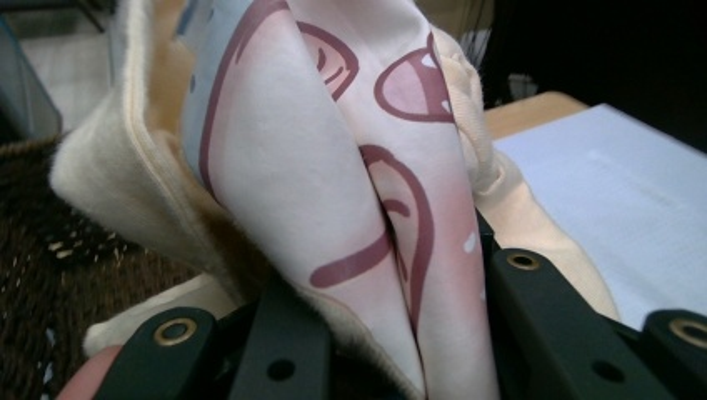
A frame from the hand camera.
**Relative to the camera, is the point at [396, 112] farther off than the point at [65, 365]? (Y/N)**
N

**Relative to the camera, is the point at [629, 249] farther off than the point at [451, 340]? (Y/N)**
Y

**Relative to the camera, is the point at [696, 212] farther off than the point at [441, 342]? (Y/N)**
Y

**depth of the point at [489, 370]
No need to be exact. Don't use digits.**
seven centimetres

**how far is it the point at [396, 112] to the point at [489, 370]
No need to be exact. Don't use digits.**
five centimetres

